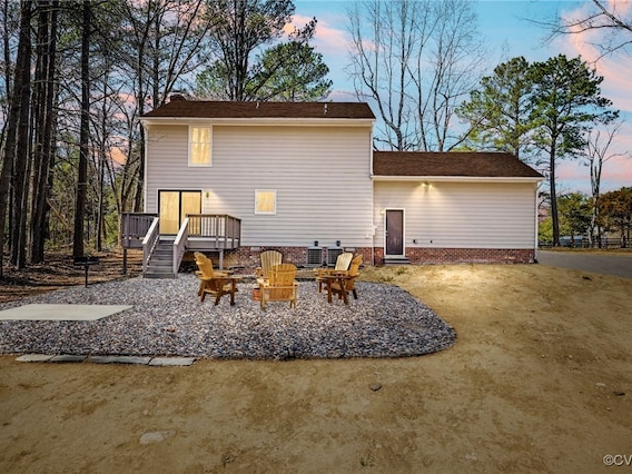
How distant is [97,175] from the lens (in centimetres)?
2206

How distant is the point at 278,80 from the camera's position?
20.9 m

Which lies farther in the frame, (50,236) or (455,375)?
(50,236)

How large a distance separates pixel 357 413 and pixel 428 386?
107 cm

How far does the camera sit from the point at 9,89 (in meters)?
11.3

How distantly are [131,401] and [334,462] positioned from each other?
2227 mm

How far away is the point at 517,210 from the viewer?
1365 cm

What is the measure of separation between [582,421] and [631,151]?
10003 mm

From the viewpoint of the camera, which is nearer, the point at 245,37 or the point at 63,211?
the point at 245,37

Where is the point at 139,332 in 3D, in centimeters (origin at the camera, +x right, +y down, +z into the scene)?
(-284, 153, 534)

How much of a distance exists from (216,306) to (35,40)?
1400 centimetres

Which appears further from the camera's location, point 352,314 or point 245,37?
point 245,37

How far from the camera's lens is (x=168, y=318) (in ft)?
20.0

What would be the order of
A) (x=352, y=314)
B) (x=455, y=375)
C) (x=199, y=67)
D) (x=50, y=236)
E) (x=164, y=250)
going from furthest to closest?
(x=50, y=236), (x=199, y=67), (x=164, y=250), (x=352, y=314), (x=455, y=375)

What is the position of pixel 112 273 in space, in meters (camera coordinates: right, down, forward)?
(-7.52, 1.34, 12.28)

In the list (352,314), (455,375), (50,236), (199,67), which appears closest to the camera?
(455,375)

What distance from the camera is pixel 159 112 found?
1325 cm

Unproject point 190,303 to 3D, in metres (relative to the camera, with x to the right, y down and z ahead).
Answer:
(-2.74, 1.45, 7.26)

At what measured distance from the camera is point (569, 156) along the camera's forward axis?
897 inches

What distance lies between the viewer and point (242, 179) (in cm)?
1313

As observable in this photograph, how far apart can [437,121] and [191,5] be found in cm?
1691

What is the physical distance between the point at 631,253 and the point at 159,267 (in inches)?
743

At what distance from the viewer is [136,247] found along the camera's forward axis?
1126 cm
